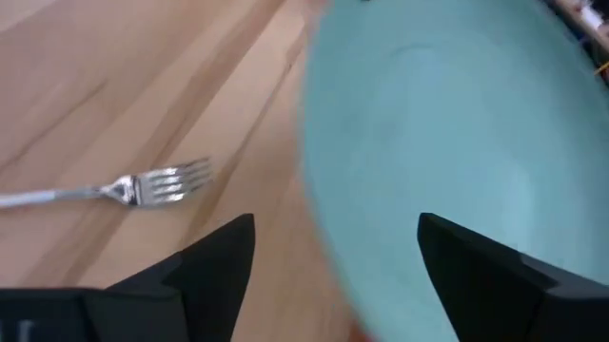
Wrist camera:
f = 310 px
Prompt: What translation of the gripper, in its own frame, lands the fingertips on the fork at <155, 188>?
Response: The fingertips will meet the fork at <155, 188> after a gripper-frame move of 12.0 centimetres left, 3.3 centimetres down and 10.7 centimetres forward.

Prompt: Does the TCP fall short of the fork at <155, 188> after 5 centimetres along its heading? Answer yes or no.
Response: yes

